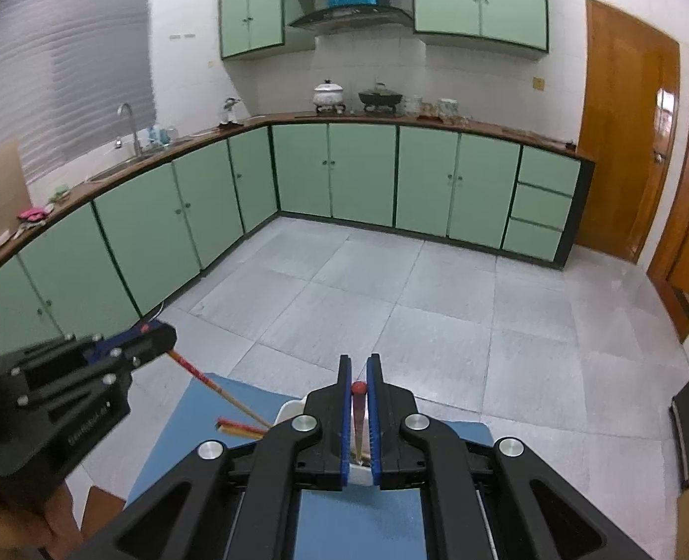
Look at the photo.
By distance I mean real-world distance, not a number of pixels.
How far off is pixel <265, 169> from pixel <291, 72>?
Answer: 3.2 feet
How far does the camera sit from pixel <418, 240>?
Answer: 6.5 feet
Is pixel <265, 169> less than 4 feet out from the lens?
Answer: No
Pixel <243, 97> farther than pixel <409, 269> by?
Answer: 1.7 feet
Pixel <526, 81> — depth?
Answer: 4.9 feet
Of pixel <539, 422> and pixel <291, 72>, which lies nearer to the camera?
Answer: Pixel <539, 422>
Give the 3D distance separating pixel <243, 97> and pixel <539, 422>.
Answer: 9.9 feet
